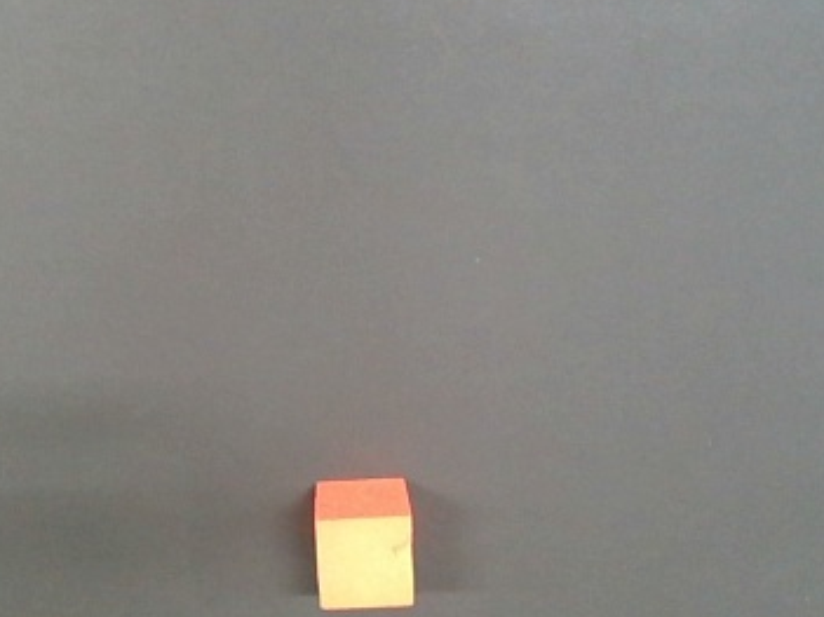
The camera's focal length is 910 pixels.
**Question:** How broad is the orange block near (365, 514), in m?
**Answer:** 0.058

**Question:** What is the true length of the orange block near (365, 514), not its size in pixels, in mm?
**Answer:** 82

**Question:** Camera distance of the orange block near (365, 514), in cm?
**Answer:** 57.2

